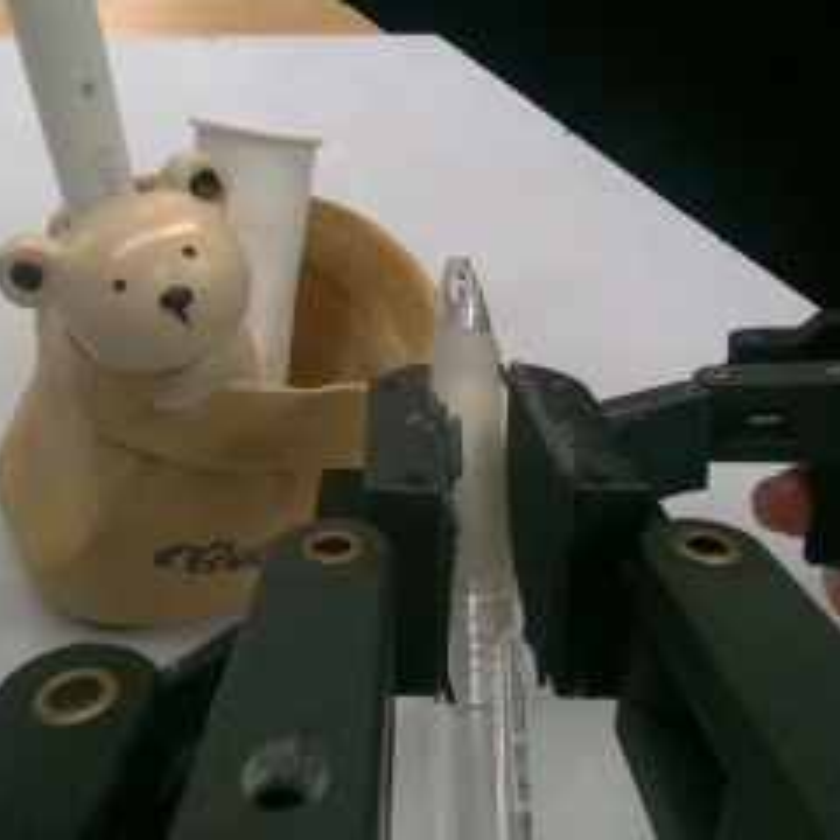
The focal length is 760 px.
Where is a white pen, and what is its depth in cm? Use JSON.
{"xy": [64, 92], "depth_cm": 11.5}
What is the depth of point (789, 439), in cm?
15.8
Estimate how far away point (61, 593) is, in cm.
15.9
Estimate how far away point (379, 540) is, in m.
0.073
